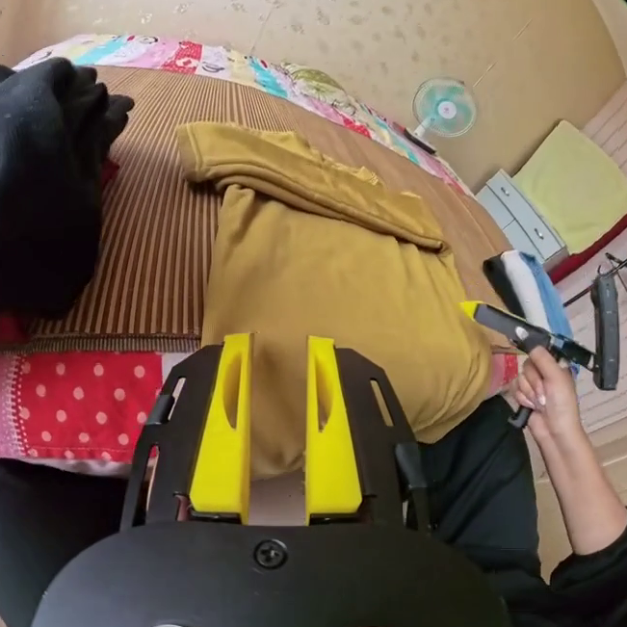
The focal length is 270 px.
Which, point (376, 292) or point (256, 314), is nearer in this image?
point (256, 314)

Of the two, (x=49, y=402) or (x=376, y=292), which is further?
(x=376, y=292)

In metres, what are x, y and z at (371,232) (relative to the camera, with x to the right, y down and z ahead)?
(0.104, -0.144, 0.470)

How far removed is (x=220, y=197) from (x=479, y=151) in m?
2.783

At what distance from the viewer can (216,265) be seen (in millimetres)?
263

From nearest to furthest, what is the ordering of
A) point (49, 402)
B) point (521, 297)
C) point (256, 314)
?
point (49, 402), point (256, 314), point (521, 297)

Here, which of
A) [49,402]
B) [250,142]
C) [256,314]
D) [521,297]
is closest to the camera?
[49,402]

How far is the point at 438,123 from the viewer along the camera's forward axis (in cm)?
155.4

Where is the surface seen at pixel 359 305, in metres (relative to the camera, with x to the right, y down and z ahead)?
(0.060, -0.011, 0.348)

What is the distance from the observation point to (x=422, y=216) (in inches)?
24.01

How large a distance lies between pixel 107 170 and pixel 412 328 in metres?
0.476

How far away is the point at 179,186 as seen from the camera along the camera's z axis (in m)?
0.327

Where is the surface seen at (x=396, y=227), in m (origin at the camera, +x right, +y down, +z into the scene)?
(0.162, -0.167, 0.506)

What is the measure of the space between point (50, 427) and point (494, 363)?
72.9cm

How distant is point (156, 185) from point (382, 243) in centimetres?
37.0

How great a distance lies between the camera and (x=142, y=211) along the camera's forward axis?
274 millimetres

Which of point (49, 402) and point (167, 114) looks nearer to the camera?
point (49, 402)

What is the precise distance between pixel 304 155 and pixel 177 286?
450 mm

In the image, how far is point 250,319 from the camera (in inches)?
9.98

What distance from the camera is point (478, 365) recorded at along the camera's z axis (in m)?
0.437

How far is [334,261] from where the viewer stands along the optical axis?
0.372 metres

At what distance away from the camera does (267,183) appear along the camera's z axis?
0.361m

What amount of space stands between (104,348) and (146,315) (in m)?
0.048
